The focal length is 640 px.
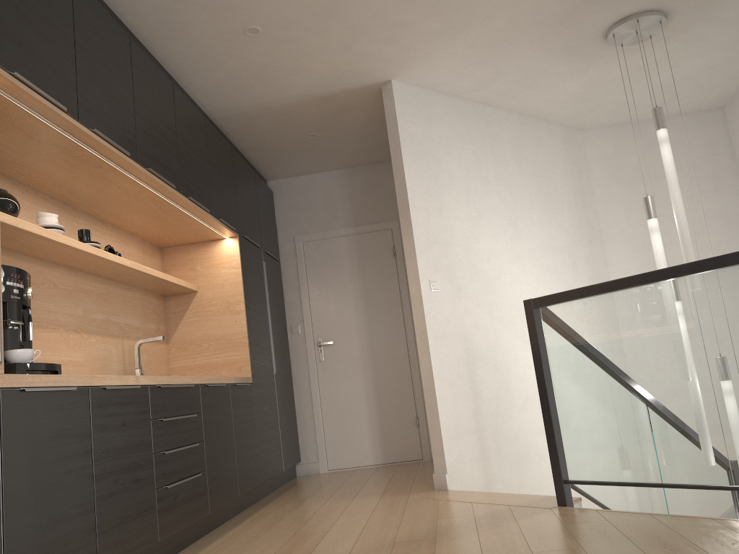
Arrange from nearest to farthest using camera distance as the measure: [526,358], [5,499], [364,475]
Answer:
[5,499], [526,358], [364,475]

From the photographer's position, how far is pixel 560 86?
4.80 metres

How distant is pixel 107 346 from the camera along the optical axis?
3784mm

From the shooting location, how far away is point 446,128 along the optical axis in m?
4.60

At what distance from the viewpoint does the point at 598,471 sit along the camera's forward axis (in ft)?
9.59

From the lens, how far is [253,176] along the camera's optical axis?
5379 millimetres

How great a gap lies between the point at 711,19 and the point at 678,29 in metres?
0.19

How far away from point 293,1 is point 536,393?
3047 mm

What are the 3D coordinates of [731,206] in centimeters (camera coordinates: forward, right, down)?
(550, 311, -61)

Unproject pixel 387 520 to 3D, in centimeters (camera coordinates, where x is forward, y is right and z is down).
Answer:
(324, 9, 123)

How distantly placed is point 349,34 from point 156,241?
1.98m

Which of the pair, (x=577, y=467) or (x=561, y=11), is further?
(x=561, y=11)

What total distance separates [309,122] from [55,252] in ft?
7.51

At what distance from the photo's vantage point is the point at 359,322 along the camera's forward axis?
225 inches

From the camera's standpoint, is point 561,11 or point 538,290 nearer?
point 561,11

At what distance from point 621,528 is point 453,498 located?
1.23 m

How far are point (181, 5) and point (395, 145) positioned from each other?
1.62 meters

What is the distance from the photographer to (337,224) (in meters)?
5.89

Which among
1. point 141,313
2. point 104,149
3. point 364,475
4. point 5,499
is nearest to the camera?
point 5,499

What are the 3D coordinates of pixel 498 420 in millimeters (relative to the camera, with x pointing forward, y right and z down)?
(4283, 862, 959)

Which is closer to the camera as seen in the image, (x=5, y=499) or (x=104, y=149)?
(x=5, y=499)

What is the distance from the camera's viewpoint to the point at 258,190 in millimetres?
5455

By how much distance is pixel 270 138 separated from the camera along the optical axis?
506 cm
